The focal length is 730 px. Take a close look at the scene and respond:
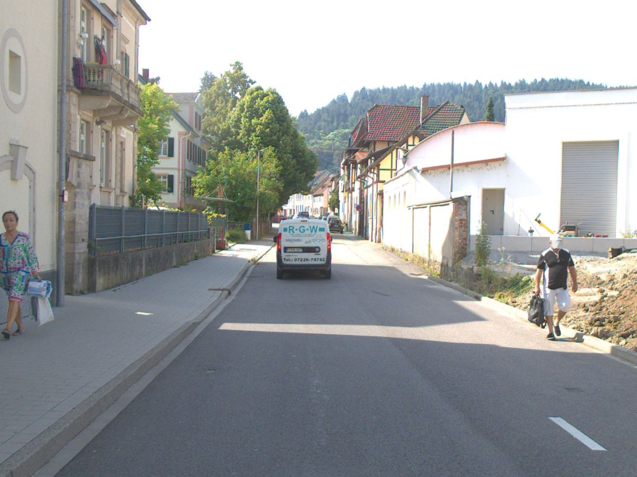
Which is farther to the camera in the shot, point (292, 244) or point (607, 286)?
point (292, 244)

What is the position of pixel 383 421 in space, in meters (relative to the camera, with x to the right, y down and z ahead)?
(0.55, 1.48, 6.18)

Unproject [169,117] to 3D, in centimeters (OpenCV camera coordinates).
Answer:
(-1189, -921, 5892)

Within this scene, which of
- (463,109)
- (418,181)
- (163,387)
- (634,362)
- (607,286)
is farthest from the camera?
(463,109)

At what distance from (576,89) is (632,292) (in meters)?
18.4

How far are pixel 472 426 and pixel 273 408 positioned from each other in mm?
1790

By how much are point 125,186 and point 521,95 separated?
1757 centimetres

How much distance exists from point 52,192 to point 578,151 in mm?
24167

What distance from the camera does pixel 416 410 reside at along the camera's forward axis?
6710mm

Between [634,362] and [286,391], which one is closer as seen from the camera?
[286,391]

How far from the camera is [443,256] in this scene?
25.5m

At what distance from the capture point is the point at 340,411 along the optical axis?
267 inches

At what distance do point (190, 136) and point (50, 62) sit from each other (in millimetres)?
55033

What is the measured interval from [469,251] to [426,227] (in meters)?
5.69

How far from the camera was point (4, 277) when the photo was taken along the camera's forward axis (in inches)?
393

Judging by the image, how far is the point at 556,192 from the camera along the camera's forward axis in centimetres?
3122

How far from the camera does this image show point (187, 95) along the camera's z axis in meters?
74.3

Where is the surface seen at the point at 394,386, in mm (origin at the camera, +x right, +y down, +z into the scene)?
(810, 1500, 7732)

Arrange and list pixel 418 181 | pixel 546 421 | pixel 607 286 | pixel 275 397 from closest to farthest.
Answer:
pixel 546 421 < pixel 275 397 < pixel 607 286 < pixel 418 181

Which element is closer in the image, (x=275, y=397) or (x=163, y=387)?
(x=275, y=397)

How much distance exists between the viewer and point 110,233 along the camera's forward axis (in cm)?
1758

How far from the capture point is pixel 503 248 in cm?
2343

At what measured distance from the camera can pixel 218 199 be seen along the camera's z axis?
54966 mm
